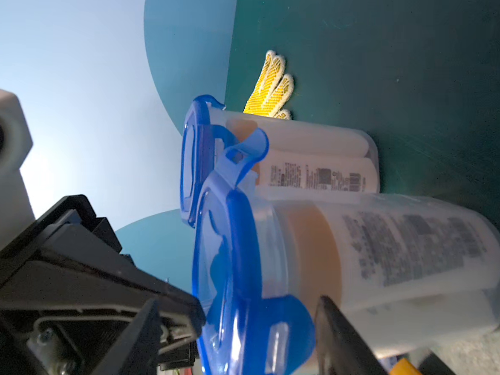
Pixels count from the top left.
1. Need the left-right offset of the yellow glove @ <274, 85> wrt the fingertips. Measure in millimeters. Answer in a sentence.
The side offset from the fingertips to the yellow glove @ <274, 85> works out to 59 mm right.
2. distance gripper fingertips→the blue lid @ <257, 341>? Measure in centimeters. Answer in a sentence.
The separation between the fingertips and the blue lid @ <257, 341> measures 1.2 cm.
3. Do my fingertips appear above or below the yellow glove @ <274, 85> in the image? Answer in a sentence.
The fingertips appear below the yellow glove @ <274, 85> in the image.
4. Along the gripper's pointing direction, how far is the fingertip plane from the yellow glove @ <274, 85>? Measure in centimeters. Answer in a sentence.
Moving straight along its axis, the tool tip reaches the level of the yellow glove @ <274, 85> after 34.9 cm.
